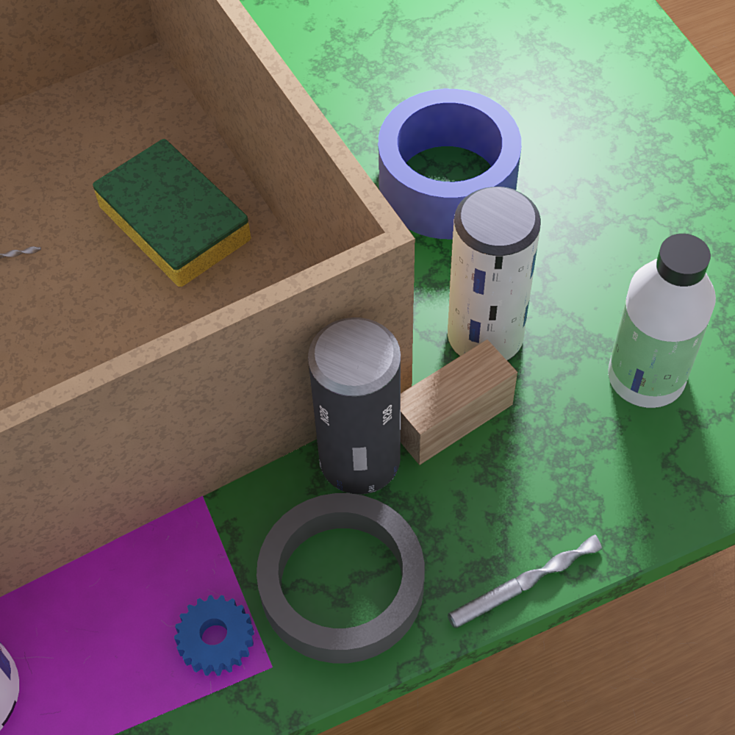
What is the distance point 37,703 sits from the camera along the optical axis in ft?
2.523

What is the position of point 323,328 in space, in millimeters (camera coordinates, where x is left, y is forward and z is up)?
(26, 757, 23)

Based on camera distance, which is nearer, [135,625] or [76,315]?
[135,625]

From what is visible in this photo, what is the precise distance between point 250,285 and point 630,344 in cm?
27.4

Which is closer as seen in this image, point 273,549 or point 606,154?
point 273,549

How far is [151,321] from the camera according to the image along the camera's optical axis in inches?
35.79

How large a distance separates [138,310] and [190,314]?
0.038 meters

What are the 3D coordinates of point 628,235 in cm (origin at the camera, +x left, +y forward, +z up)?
(-19.0, 94.4, 9.6)

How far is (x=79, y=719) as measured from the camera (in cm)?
76.4

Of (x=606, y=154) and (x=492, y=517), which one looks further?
(x=606, y=154)

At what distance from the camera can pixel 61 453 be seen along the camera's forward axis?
0.717 meters

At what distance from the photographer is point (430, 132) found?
0.976 metres

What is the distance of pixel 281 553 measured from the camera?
793 mm

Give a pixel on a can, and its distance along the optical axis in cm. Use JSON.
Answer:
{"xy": [356, 403], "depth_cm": 73.4}

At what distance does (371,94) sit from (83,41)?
230mm

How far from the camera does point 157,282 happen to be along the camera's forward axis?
0.927 meters

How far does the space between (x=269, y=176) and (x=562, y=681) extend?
0.742 metres

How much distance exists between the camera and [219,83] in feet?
3.051
